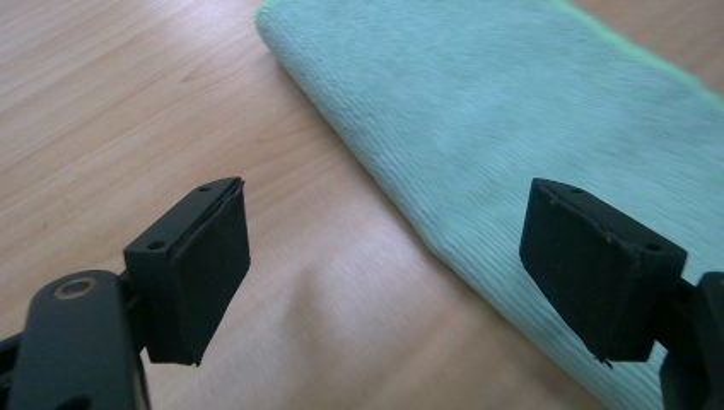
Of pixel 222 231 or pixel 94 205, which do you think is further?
pixel 94 205

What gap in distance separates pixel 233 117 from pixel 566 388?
0.16 metres

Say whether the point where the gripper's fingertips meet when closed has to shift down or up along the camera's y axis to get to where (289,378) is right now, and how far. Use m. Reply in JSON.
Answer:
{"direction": "down", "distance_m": 0.050}

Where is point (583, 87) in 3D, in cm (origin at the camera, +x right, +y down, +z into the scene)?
(9.3, -4.9, 15.3)

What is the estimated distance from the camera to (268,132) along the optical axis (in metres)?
0.16

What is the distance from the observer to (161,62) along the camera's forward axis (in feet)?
0.60

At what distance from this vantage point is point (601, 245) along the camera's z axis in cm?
7.2

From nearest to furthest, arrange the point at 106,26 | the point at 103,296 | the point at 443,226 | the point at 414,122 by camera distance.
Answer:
the point at 103,296
the point at 443,226
the point at 414,122
the point at 106,26

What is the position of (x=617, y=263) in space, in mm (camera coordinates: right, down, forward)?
(48, 11, 69)

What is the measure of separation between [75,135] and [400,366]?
174mm

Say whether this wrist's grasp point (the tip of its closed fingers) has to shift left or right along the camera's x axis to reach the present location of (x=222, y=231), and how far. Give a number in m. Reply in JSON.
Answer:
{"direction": "left", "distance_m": 0.042}

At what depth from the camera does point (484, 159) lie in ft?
0.43

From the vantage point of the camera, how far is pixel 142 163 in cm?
16.0

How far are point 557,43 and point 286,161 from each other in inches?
5.10

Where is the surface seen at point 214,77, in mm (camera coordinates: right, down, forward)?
(-70, -61, 177)

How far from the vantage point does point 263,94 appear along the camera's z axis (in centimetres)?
17.0

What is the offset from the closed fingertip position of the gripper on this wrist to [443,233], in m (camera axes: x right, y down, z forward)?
(0.016, 0.003, 0.007)

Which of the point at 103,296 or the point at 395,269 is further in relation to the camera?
the point at 395,269

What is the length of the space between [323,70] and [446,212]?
81 millimetres

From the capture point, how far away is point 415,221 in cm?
13.2

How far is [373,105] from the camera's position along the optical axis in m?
0.15

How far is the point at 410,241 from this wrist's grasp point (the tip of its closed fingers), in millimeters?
25

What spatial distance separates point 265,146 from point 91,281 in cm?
9.9

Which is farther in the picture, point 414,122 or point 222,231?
point 414,122

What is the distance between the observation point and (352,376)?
0.12 meters

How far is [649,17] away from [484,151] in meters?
0.12

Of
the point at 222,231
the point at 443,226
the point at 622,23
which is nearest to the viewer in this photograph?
the point at 222,231
